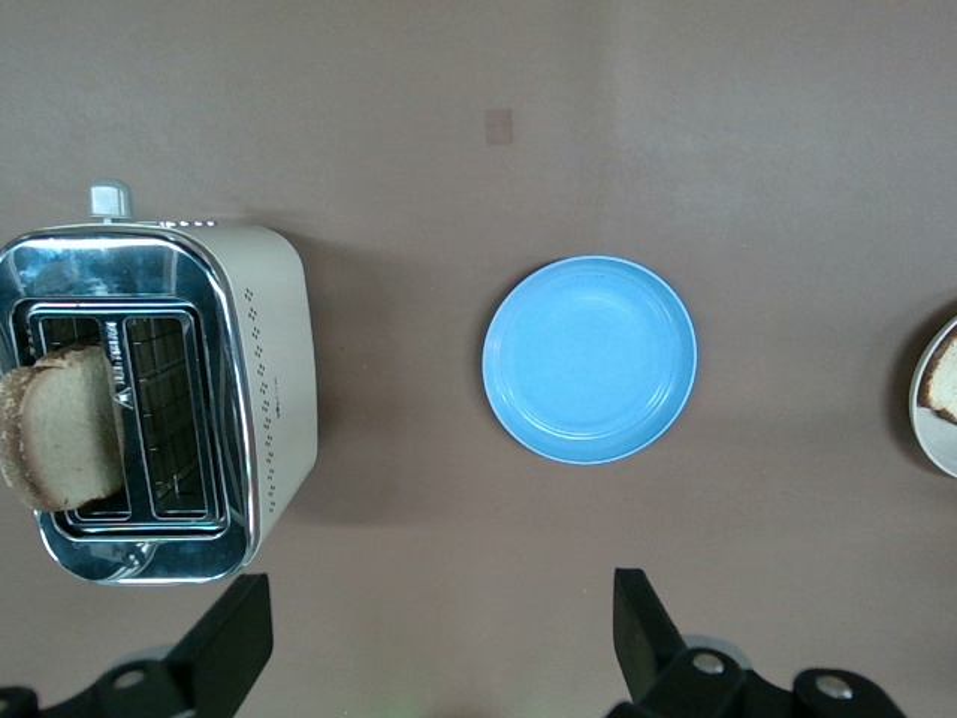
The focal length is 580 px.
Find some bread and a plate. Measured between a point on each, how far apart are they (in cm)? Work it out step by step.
Bread: pixel (62, 456), depth ~ 35.5 cm
Plate: pixel (589, 355), depth ~ 55.1 cm
Difference across the image ~ 36.8 cm
Depth difference = 55.1 - 35.5 = 19.6 cm
Distance = sqrt(difference across the image**2 + depth difference**2) = sqrt(36.8**2 + 19.6**2) = 41.7 cm
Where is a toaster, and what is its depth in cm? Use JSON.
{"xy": [195, 307], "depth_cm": 35.7}
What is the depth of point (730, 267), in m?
0.54
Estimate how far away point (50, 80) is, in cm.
48.8
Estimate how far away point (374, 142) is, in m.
0.51
